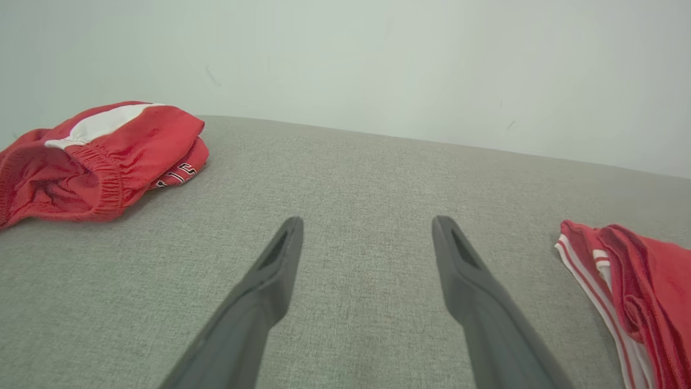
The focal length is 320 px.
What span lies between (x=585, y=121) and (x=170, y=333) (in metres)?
0.756

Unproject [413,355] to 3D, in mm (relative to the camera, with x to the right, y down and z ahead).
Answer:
(41, 97, 182)

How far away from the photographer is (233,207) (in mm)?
284

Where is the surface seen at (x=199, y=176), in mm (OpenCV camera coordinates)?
(-145, -18, 326)

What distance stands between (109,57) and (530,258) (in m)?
0.779

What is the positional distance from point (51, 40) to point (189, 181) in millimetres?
582

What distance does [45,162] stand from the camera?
27.0cm

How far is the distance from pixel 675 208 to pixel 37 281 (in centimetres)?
62.6

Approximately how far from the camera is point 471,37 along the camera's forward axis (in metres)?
0.561

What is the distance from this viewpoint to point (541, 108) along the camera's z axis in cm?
60.4

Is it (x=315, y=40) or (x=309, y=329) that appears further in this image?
(x=315, y=40)

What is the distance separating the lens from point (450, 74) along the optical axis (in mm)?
593

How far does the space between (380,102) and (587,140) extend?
436 mm

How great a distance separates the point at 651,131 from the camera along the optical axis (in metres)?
0.600

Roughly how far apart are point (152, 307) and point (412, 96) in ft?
1.815

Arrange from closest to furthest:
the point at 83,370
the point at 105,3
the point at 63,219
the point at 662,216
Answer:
the point at 83,370
the point at 63,219
the point at 662,216
the point at 105,3

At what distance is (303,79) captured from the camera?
2.040ft

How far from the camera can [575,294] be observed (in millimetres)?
222

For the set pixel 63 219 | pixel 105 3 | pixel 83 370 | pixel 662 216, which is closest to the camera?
pixel 83 370

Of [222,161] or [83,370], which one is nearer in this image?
[83,370]

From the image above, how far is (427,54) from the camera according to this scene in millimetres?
581

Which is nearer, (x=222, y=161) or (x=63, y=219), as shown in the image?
(x=63, y=219)

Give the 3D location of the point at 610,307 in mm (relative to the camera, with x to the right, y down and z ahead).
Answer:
(192, 81, 207)
